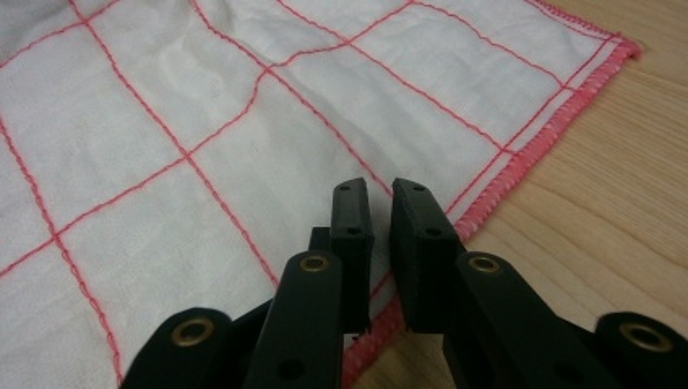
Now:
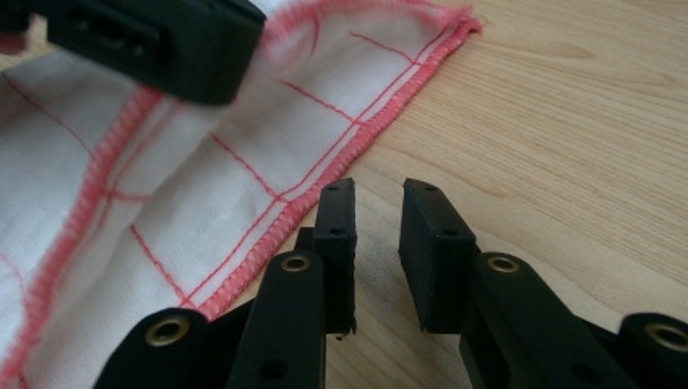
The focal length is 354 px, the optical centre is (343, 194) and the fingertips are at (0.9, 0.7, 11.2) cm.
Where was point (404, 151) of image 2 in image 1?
[565, 196]
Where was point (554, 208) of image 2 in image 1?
out of view
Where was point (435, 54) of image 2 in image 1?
[593, 80]
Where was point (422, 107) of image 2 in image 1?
[581, 144]
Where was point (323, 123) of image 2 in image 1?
[466, 147]
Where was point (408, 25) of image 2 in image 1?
[555, 39]
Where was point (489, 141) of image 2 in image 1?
[667, 198]
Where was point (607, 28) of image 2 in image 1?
out of view
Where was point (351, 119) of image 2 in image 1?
[498, 145]
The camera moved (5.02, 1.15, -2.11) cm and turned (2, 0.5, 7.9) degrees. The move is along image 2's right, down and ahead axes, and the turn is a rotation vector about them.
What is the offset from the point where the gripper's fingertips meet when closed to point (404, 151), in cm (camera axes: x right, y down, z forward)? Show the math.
In image 1: (565, 196)
Lens distortion: small
With the camera's turn undone = (565, 196) rotated by (-2, -0.5, -7.9) degrees = (560, 178)
Parallax in x = 560 − 404 = 156 px
Pixels from centre = 560 − 343 = 217 px
Depth = (focal length × move right − pixels from centre × move ahead) ÷ parallax = (354 × 5.02 − 217 × (-2.11)) ÷ 156 = (1777.08 − (-457.87)) ÷ 156 = 2234.95 ÷ 156 = 14.3 cm
Right of the camera = (x − centre x) × depth ÷ focal length = (404 − 343) × 14.3 ÷ 354 = 2.5 cm
Down from the camera = (y − centre y) × depth ÷ focal length = (151 − 194) × 14.3 ÷ 354 = -1.7 cm
Offset = (right, down, depth) − fingertips = (2.5, -1.7, 14.3) − (0.9, 0.7, 11.2) = (1.6, -2.4, 3.1) cm
Would closing now pinch that exact spot? no
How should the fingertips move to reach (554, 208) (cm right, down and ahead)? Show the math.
In image 1: out of view, so can't triangulate
Depth by eye ≈ 12.5 cm
Right of the camera = (x − centre x) × depth ÷ focal length = (554 − 343) × 12.5 ÷ 354 = 7.5 cm
Down from the camera = (y − centre y) × depth ÷ focal length = (208 − 194) × 12.5 ÷ 354 = 0.5 cm
Offset = (right, down, depth) − fingertips = (7.5, 0.5, 12.5) − (0.9, 0.7, 11.2) = (6.6, -0.2, 1.3) cm
Would closing now pinch that exact spot? no
